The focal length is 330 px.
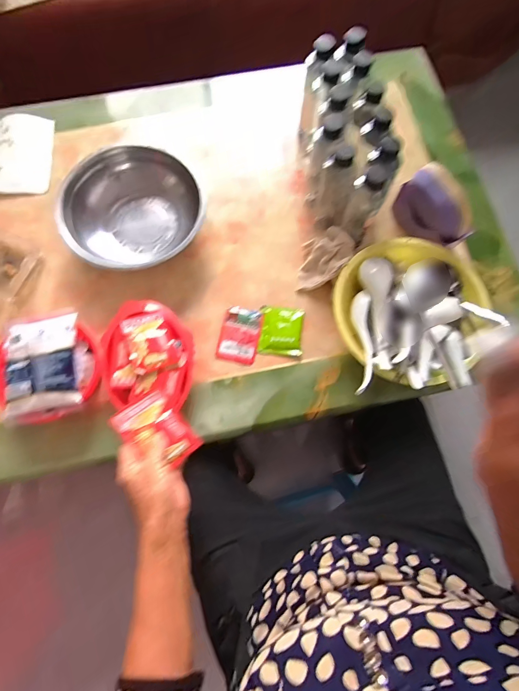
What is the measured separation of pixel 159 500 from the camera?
35.0cm

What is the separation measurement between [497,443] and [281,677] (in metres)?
0.22

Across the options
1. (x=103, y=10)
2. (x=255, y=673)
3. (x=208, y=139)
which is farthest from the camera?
(x=103, y=10)

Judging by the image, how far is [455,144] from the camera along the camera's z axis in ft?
2.25

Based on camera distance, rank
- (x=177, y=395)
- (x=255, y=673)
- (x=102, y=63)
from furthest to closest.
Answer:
1. (x=102, y=63)
2. (x=177, y=395)
3. (x=255, y=673)

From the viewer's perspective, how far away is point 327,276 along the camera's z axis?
60.3 centimetres

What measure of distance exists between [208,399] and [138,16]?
1248mm

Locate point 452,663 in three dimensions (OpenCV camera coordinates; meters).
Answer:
(0.126, 0.208, 0.218)

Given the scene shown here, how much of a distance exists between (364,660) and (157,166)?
70.6 cm

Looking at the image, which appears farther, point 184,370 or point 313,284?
point 313,284

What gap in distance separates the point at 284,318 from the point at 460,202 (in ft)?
1.10

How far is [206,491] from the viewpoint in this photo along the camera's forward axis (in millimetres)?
516

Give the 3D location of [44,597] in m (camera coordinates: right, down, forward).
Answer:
(-0.772, 0.907, 1.200)

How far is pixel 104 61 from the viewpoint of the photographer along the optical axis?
1.13m

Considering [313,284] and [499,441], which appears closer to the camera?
[499,441]

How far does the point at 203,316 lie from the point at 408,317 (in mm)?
353

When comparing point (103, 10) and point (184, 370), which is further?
point (103, 10)

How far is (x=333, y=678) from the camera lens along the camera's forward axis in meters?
0.23

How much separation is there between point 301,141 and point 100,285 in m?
0.51

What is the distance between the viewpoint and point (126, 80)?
1.17 m

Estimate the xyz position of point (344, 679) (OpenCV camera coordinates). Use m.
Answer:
(0.058, 0.228, 0.228)

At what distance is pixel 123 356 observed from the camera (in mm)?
540

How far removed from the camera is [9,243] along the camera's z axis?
2.085ft
